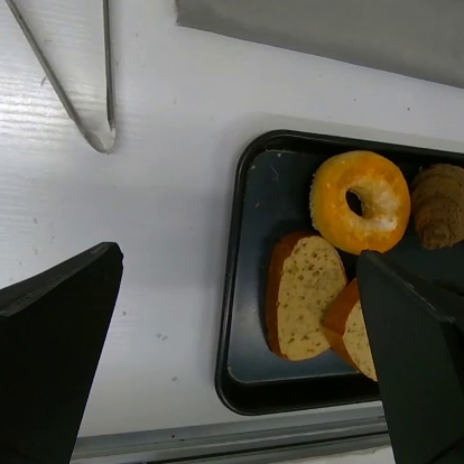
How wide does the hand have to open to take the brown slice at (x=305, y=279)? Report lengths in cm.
Roughly 5.9 centimeters.
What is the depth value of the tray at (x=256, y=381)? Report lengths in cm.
The tray at (x=256, y=381) sits about 39.2 centimeters away.
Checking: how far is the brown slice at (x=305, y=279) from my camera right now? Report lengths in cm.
36.8 centimeters, roughly.
